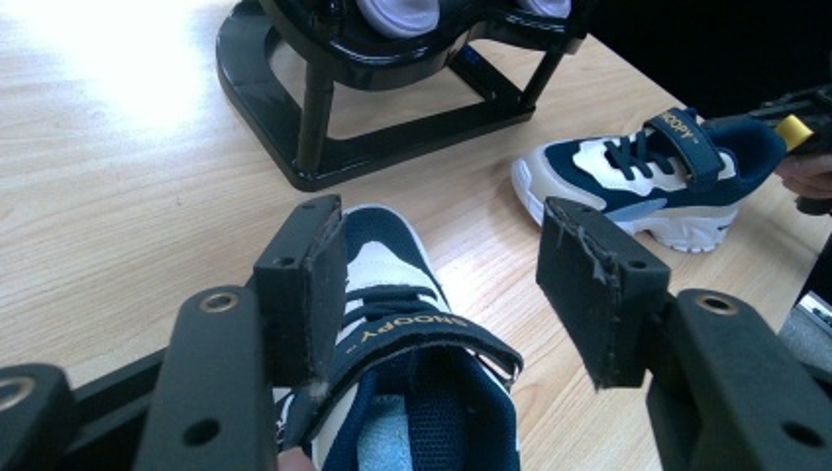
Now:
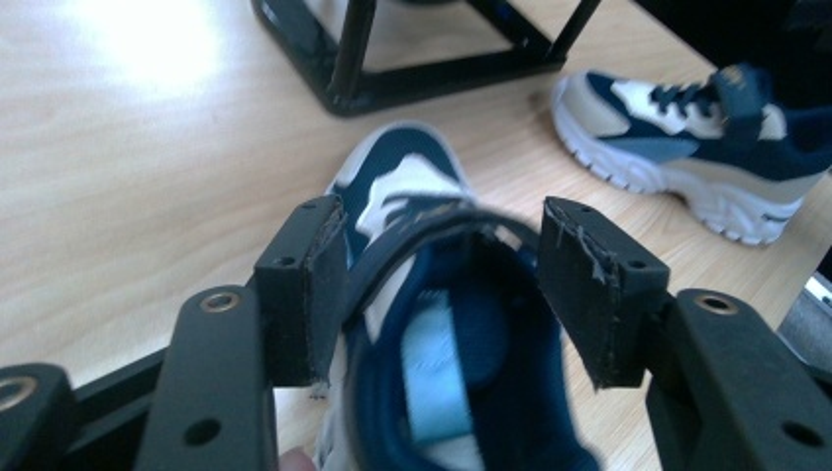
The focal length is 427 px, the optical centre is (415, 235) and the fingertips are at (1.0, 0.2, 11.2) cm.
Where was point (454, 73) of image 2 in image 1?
[423, 133]
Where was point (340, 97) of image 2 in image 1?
[305, 169]
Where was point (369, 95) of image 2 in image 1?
[336, 164]
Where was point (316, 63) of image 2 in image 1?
[282, 135]
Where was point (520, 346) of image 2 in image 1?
[476, 454]
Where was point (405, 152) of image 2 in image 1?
[364, 240]
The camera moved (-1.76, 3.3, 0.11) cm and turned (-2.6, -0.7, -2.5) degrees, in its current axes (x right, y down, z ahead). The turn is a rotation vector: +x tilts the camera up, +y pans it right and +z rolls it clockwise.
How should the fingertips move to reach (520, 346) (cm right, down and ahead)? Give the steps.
In image 1: (476, 454)
Lens distortion: small
Without the rotation = (476, 454) rotated by (2.6, 0.7, 2.5) degrees = (471, 433)
Disparity in y = 433 - 346 = 87 px
Pixels from centre = 433 - 235 = 198 px
Depth = (focal length * move down - pixels from centre * move ahead) / disparity = (427 * 3.3 - 198 * 0.11) / 87 = (1409.1 - 21.78) / 87 = 1387.32 / 87 = 15.9 cm
Right of the camera = (x - centre x) * depth / focal length = (520 - 415) * 15.9 / 427 = 3.9 cm
Down from the camera = (y - centre y) * depth / focal length = (346 - 235) * 15.9 / 427 = 4.1 cm
From the fingertips = (right, down, depth) - fingertips = (3.9, 4.1, 15.9) - (1.0, 0.2, 11.2) = (2.9, 3.9, 4.7) cm
If I closed now, would that point be between the fingertips? no
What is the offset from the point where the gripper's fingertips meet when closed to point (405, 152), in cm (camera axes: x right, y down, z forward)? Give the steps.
In image 1: (364, 240)
Lens distortion: small
Without the rotation = (364, 240) rotated by (2.6, 0.7, 2.5) degrees = (370, 219)
Disparity in y = 219 - 152 = 67 px
Pixels from centre = 219 - 235 = -16 px
Depth = (focal length * move down - pixels from centre * move ahead) / disparity = (427 * 3.3 - (-16) * 0.11) / 67 = (1409.1 - (-1.76)) / 67 = 1410.86 / 67 = 21.1 cm
Right of the camera = (x - centre x) * depth / focal length = (405 - 415) * 21.1 / 427 = -0.5 cm
Down from the camera = (y - centre y) * depth / focal length = (152 - 235) * 21.1 / 427 = -4.1 cm
From the fingertips = (right, down, depth) - fingertips = (-0.5, -4.1, 21.1) - (1.0, 0.2, 11.2) = (-1.5, -4.3, 9.9) cm
If I closed now, would that point be between the fingertips? no
